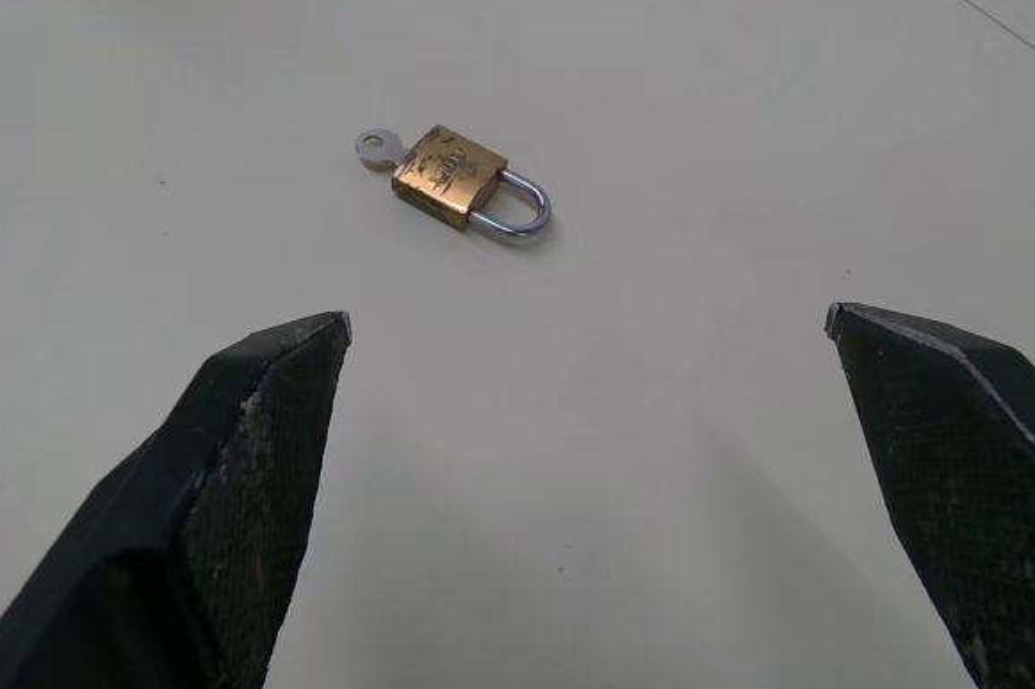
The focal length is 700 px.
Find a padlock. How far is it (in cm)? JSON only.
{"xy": [448, 177], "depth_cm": 19.0}
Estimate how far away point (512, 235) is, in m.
0.191
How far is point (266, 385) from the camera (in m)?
0.073
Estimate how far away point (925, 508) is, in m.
0.078
